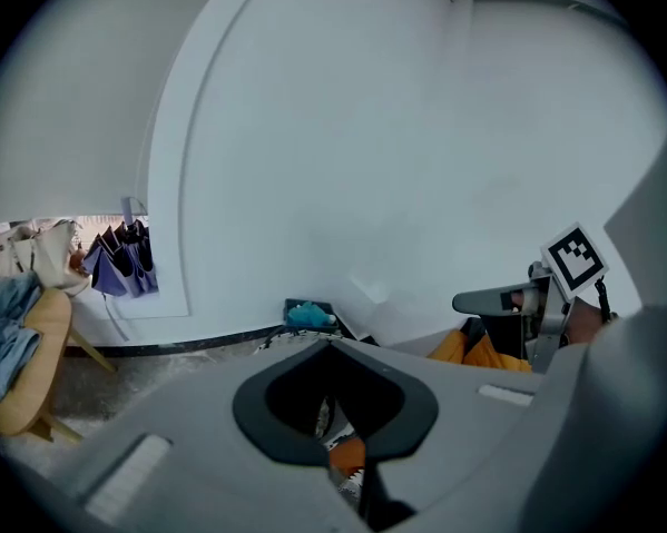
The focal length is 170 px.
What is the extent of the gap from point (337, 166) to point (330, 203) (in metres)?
0.150

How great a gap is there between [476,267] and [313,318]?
2.556ft

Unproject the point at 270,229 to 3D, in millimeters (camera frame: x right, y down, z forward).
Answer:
(-233, -135, 585)

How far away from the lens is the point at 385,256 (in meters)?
0.967

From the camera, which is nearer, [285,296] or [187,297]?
[187,297]

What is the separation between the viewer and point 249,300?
0.710 meters

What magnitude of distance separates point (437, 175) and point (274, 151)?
2.452 feet

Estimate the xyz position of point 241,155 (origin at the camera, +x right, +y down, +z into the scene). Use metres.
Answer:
(-0.267, -0.323, 0.392)

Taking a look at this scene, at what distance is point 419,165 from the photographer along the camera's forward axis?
0.753m

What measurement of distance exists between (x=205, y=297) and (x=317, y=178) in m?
0.642

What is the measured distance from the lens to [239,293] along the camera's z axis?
2.154ft

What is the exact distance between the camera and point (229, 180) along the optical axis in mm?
416

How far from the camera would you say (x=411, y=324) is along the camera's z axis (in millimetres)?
865

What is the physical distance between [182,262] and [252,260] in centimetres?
25.2

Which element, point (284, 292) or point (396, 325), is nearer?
point (284, 292)

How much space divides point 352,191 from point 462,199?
20.07 inches

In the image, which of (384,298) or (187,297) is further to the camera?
(384,298)

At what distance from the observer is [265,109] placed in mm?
347

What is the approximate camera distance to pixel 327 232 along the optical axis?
0.748 metres

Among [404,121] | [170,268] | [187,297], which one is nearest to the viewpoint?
[170,268]

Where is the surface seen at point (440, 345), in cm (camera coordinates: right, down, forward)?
(42.4, 31.6, 57.6)

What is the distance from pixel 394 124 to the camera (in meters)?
0.583

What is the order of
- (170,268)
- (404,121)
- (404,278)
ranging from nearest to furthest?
(170,268) < (404,121) < (404,278)
